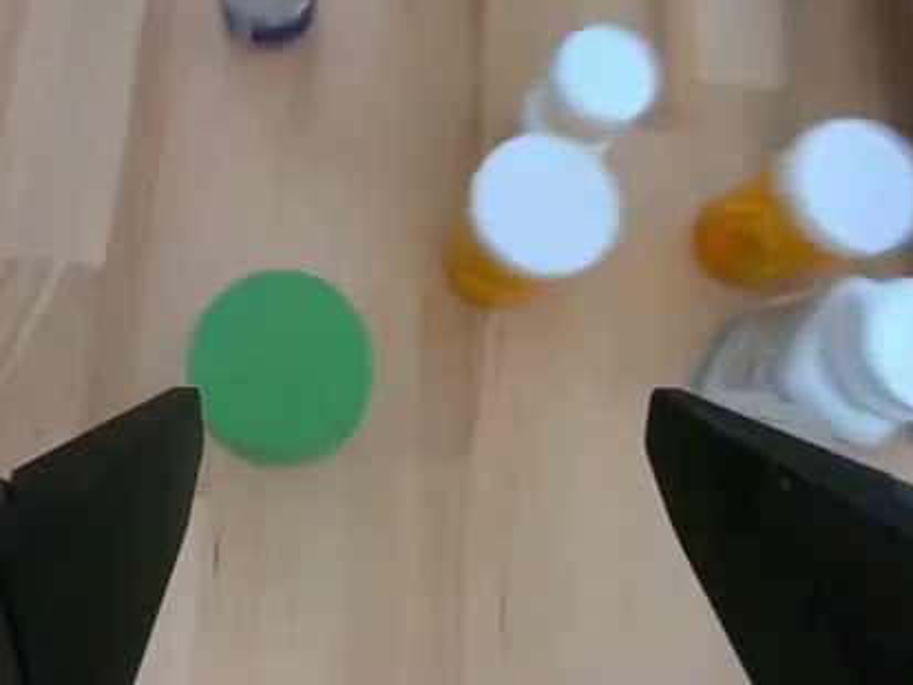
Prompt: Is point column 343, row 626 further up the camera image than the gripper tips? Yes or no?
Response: No.

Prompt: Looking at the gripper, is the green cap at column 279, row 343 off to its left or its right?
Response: For alignment with the green cap at column 279, row 343, the direction of travel is left.

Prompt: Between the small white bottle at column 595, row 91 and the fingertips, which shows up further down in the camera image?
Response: The fingertips are further down in the camera image.

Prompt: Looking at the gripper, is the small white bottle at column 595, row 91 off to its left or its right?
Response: For alignment with the small white bottle at column 595, row 91, the direction of travel is right.

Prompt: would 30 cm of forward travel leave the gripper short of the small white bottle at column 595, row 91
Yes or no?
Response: no

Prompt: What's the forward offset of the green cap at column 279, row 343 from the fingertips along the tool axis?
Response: Counting only the direction the gripper points, the green cap at column 279, row 343 is ahead of the jaw tips by 6 cm.

